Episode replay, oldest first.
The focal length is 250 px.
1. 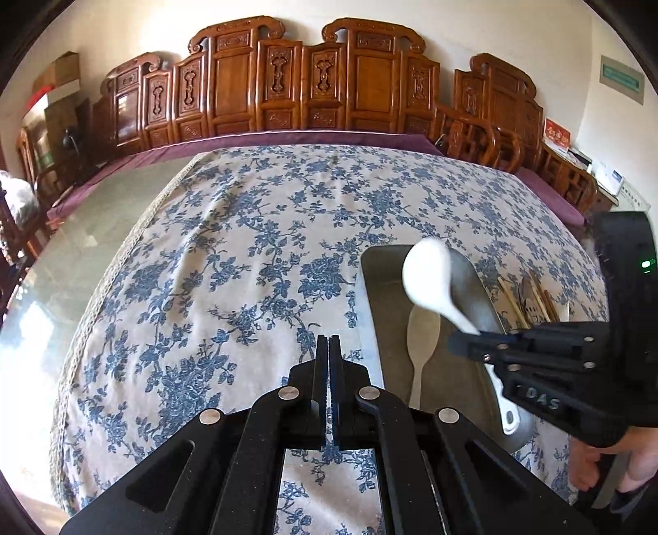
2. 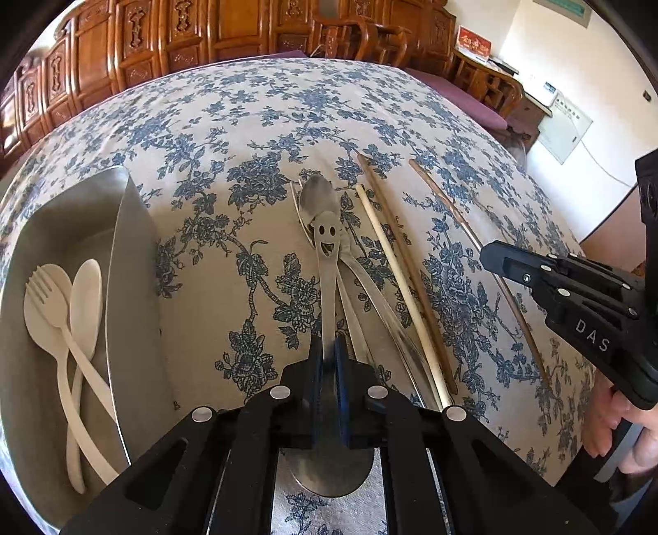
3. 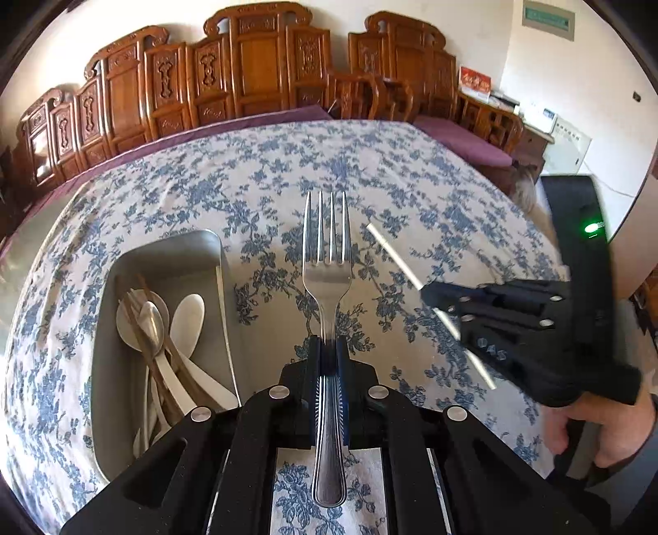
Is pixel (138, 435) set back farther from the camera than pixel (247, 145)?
no
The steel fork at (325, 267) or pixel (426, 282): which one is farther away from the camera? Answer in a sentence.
That would be pixel (426, 282).
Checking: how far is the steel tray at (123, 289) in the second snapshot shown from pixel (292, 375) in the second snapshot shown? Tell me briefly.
Looks like 85 mm.
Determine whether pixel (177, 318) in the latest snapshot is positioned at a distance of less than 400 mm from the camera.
yes
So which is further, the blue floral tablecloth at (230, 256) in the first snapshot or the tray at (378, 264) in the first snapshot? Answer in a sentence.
It's the blue floral tablecloth.
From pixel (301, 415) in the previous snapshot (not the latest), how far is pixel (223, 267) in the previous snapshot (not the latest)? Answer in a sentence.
The distance is about 105 mm.
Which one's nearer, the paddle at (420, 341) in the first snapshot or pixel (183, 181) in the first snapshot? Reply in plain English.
The paddle at (420, 341) in the first snapshot, by the look of it.
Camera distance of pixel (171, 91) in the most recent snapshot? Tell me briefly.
Somewhere near 771 mm.
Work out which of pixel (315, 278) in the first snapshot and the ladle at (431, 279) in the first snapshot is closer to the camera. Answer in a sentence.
That would be the ladle at (431, 279) in the first snapshot.
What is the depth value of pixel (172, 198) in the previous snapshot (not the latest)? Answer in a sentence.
I'd estimate 166 mm.
